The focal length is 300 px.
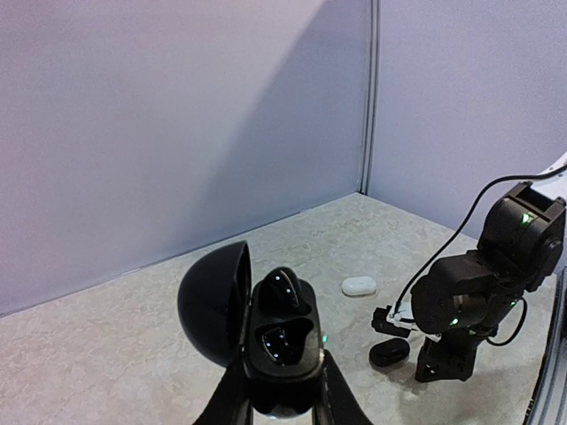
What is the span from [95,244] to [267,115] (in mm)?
491

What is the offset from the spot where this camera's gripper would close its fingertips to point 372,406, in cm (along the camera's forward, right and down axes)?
(23.1, 11.9, 20.7)

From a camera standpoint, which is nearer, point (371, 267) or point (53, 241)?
point (53, 241)

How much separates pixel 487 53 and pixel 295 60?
0.524 metres

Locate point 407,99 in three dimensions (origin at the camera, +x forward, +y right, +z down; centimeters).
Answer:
(84.1, 39.5, -33.9)

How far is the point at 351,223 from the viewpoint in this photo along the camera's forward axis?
80.9 centimetres

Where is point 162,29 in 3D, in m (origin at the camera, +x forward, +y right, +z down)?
(0.479, -0.227, -0.343)

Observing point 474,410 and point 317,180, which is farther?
point 317,180

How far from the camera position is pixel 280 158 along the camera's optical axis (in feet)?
2.559

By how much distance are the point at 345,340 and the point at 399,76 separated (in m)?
0.789

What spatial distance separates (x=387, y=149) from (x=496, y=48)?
48.9cm

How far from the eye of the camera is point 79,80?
1.370 feet

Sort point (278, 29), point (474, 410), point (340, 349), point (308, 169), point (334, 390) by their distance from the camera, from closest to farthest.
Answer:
1. point (334, 390)
2. point (474, 410)
3. point (340, 349)
4. point (278, 29)
5. point (308, 169)

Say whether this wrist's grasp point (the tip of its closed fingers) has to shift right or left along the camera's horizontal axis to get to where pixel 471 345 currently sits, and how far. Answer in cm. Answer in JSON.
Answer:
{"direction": "right", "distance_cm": 21.4}

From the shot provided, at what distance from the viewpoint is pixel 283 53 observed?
0.675 metres

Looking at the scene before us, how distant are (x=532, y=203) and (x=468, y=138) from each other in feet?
1.988

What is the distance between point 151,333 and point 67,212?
0.915 ft

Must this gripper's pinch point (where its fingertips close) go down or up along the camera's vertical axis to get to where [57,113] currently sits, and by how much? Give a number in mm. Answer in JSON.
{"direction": "up", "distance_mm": 218}

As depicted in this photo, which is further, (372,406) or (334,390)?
(372,406)

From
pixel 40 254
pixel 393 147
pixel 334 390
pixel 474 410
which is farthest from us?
pixel 393 147

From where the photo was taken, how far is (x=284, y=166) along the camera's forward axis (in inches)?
31.49

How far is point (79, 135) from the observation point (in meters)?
0.451

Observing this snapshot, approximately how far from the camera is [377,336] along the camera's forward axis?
17.32 inches

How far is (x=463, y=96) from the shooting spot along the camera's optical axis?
697mm

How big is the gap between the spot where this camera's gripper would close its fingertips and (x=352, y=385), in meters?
0.342

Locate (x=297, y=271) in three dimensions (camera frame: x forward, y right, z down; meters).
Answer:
(0.609, 0.033, 0.129)

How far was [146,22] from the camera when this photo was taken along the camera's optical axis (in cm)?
45.5
